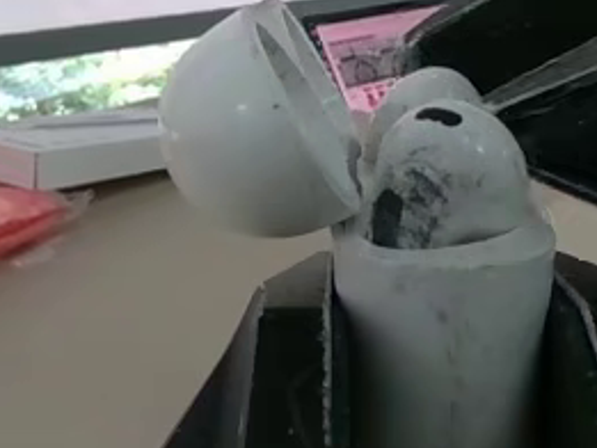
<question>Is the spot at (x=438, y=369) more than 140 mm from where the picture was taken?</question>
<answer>No</answer>
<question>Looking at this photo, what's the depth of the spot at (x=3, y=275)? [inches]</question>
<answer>~17 in</answer>
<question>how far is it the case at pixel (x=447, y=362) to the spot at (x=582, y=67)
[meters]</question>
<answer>~0.03 m</answer>
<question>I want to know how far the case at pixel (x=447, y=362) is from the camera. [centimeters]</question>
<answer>~8 cm</answer>
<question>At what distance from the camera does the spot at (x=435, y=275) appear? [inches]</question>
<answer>~3 in</answer>
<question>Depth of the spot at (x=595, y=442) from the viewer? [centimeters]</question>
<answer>~7 cm</answer>
